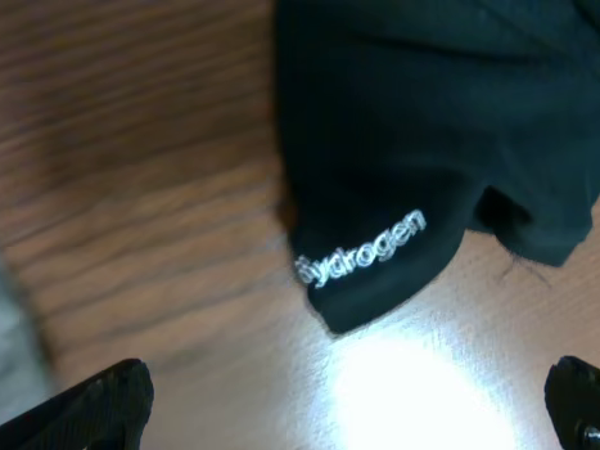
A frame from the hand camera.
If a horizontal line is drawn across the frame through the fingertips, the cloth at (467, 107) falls above it.
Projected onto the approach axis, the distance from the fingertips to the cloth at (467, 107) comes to 9.1 cm.
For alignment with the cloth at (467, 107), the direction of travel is right.
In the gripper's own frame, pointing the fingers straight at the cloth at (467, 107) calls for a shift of 4.4 cm right and 4.5 cm up.
